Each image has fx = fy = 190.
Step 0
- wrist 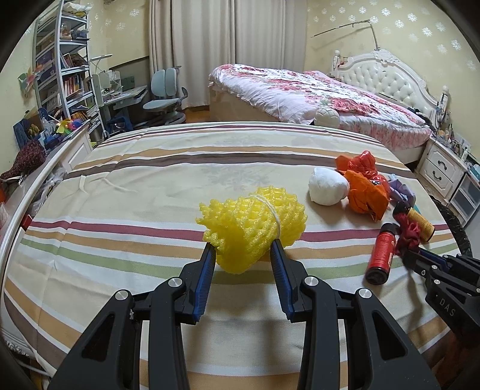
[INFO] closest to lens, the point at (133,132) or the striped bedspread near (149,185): striped bedspread near (149,185)
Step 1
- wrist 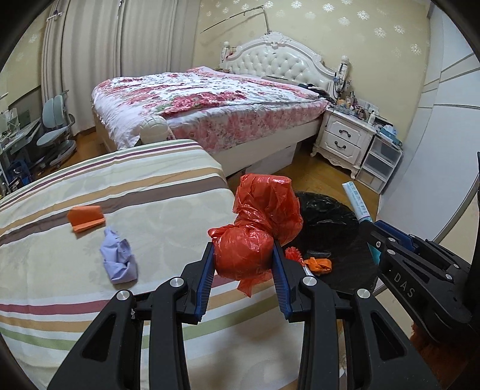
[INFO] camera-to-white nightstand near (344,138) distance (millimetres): 1472
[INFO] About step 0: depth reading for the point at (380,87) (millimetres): 1504
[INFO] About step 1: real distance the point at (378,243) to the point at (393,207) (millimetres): 1202
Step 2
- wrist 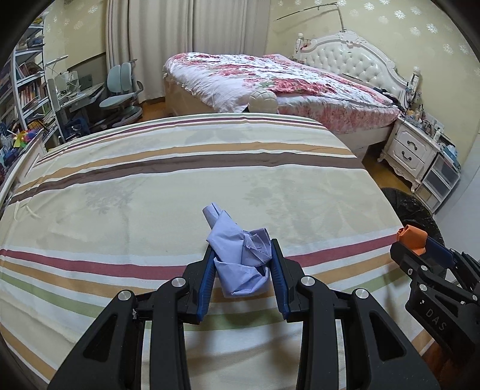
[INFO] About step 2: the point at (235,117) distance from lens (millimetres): 339
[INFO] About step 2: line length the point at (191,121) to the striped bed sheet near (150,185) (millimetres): 187
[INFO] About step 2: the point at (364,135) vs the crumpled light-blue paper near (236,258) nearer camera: crumpled light-blue paper near (236,258)
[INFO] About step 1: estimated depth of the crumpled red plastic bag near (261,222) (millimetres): 113
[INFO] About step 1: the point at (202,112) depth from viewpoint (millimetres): 629
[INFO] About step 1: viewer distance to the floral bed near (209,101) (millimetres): 668
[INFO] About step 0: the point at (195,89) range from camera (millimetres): 2284
